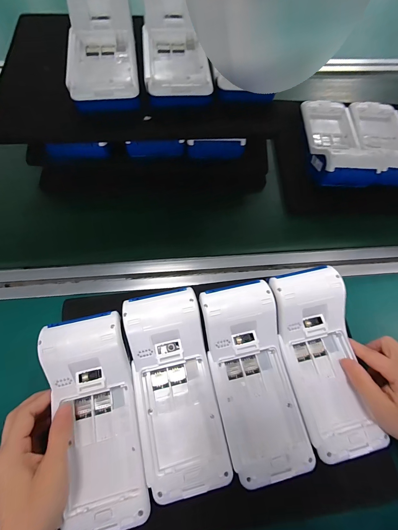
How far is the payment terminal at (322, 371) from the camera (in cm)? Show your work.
Edges: (299, 271), (353, 458)
Actual size: about 21.2 cm
Size in pixels = sqrt((353 - 299)^2 + (458 - 271)^2) = 195 px
Focal length: about 260 px
Distance = focal length * actual size / size in pixels = 260 * 21.2 / 195 = 28.3 cm
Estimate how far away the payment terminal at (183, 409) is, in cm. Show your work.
Edges: (152, 296), (193, 496)
Actual size: about 20.4 cm
Size in pixels = sqrt((193 - 152)^2 + (496 - 296)^2) = 204 px
Distance = focal length * actual size / size in pixels = 260 * 20.4 / 204 = 26.0 cm
